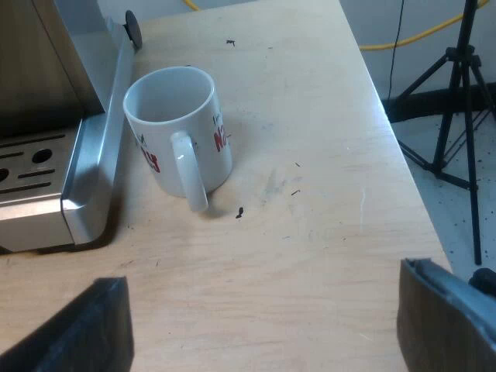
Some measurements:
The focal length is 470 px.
Q1. If the tripod at 466,61 is pushed straight away from the white mug at 173,111, which way does the tripod at 466,61 slide in the image, left or right?
A1. right

Q2. To swap the white mug at 173,111 and the tripod at 466,61, which way should someone at the camera slide the tripod at 466,61, left or right?
A2. left

Q3. If you slide a card upward over the picture from the bottom, which of the black knob at 132,26 or the white mug at 173,111 disappears later?
A3. the black knob

Q4. Suppose someone pokes the espresso machine at 66,57 so it slides left in the picture; does it go away from the centre or toward the centre of the frame?
A4. away from the centre

Q5. To make 'the tripod at 466,61 is ___ the camera than the white mug at 173,111' true, which would you put in the blank, closer to or farther from?
A5. farther from

